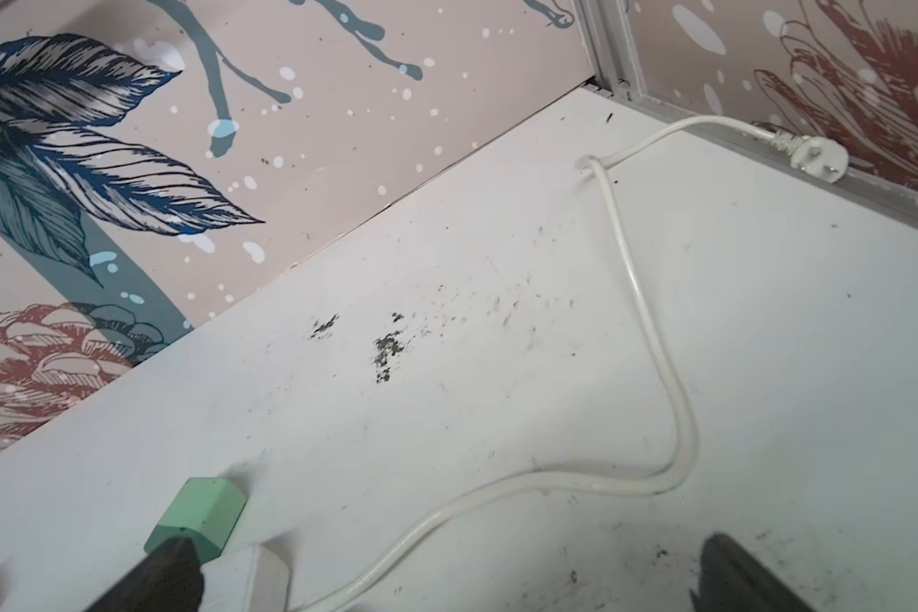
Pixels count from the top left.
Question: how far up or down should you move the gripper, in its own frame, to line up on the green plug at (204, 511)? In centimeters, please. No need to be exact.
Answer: Move 17 cm down.

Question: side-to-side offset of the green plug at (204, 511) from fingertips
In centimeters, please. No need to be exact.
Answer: 15 cm left, approximately.

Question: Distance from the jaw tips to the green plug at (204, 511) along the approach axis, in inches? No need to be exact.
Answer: About 6 in.

